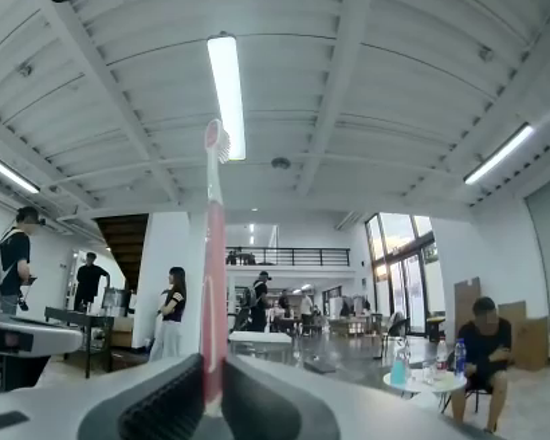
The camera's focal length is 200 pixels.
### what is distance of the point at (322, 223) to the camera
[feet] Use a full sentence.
The point at (322, 223) lies at roughly 19.7ft from the camera.

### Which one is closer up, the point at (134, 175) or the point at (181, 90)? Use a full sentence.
Looking at the point at (134, 175) and the point at (181, 90), what sits nearer the lens is the point at (181, 90).

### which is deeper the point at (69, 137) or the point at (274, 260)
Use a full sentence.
In terms of distance to the camera, between the point at (69, 137) and the point at (274, 260) the larger belongs to the point at (274, 260).

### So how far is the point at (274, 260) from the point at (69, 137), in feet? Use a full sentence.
The vector from the point at (274, 260) to the point at (69, 137) has a length of 16.4ft.

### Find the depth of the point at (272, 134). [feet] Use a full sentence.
From where the picture was taken, the point at (272, 134) is about 7.3ft away.

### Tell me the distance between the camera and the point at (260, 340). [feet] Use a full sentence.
Looking through the camera, the point at (260, 340) is about 6.9ft away.

